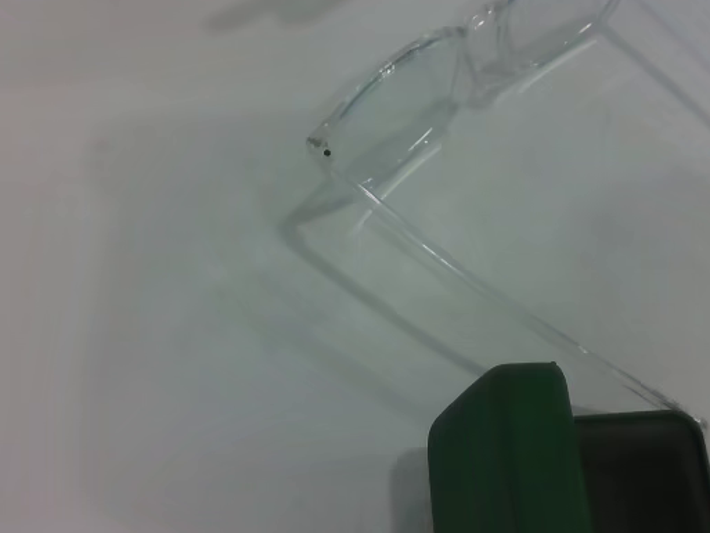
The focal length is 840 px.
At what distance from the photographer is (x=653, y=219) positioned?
0.29 m

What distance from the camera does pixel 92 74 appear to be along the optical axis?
334mm

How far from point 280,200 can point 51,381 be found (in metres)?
0.10

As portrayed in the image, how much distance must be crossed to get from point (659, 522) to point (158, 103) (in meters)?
0.23

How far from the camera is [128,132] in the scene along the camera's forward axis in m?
0.32

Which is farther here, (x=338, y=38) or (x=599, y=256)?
(x=338, y=38)

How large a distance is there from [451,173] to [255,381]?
102 mm

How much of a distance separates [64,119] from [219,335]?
11.0 centimetres

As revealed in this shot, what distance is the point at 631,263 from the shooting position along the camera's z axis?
11.29 inches

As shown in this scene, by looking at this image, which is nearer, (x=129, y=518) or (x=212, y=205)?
(x=129, y=518)

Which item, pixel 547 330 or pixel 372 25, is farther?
pixel 372 25

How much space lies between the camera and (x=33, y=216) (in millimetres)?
310

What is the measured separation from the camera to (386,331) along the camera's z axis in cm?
28.2

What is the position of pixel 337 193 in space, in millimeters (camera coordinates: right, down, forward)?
(-6, -26, 305)

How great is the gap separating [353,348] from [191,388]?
0.181ft

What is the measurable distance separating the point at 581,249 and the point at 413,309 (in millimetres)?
62

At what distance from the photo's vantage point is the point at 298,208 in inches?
11.95

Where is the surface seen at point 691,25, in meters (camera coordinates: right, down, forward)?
(0.126, -0.091, 0.322)

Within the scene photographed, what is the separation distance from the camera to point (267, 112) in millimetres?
321

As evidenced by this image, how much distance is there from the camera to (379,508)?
10.25 inches

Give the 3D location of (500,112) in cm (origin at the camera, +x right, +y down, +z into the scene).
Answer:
(5.4, -5.7, 31.3)
